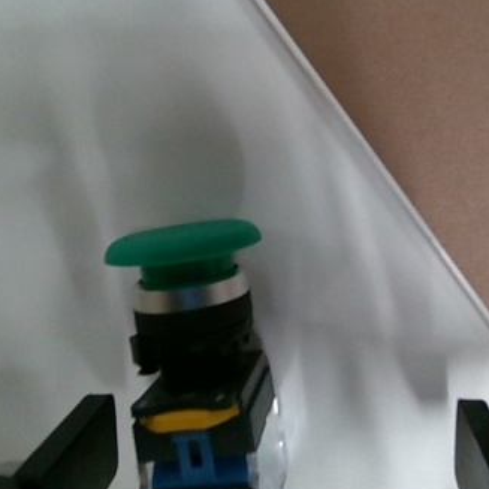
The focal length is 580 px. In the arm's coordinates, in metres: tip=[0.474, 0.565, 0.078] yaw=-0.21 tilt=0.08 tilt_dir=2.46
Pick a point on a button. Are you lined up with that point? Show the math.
Button: at (189, 358)
Where the gripper would land: (291, 413)
Offset right in the picture: about -0.021 m
Offset up in the picture: about 0.024 m
Picture right, in the arm's axes = (cos(yaw), sin(yaw)) = (cos(-0.21), sin(-0.21)) = (0.978, -0.208)
Picture up, in the arm's axes = (-sin(yaw), cos(yaw)) = (0.208, 0.978)
Move = offset right * picture right + offset up * picture up = -0.021 * (0.978, -0.208) + 0.024 * (0.208, 0.978) = (-0.016, 0.028) m
New position = tip + move = (0.474, 0.565) + (-0.016, 0.028) = (0.458, 0.593) m
Length of the move = sqrt((-0.016)^2 + 0.028^2) = 0.032 m
Lined up (within 0.02 m)? 0.032 >= 0.02, so no
